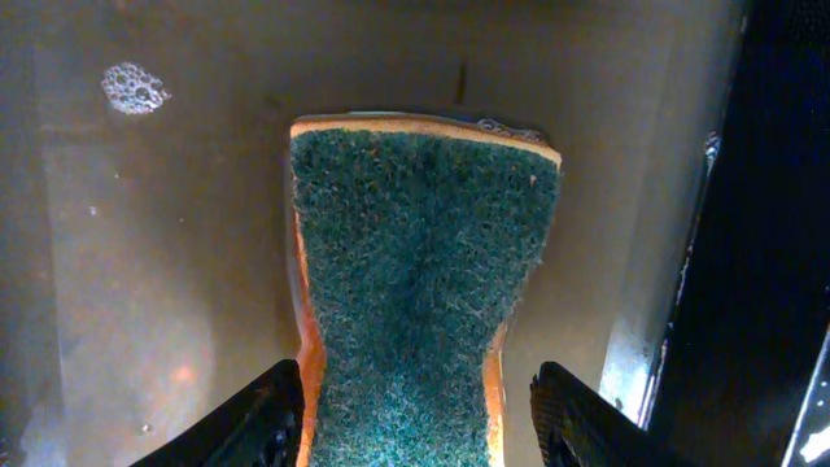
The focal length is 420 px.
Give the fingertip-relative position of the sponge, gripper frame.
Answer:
Right 0.2 cm, up 4.3 cm, forward 0.4 cm
